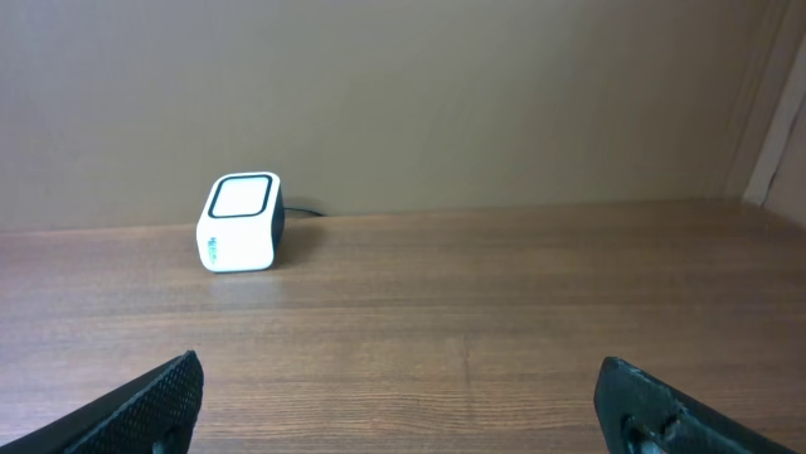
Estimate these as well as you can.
Operator: How far is the white container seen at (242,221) from where the fingertips are? Measure in cm. Return JSON.
Robot: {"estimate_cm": 43.7}
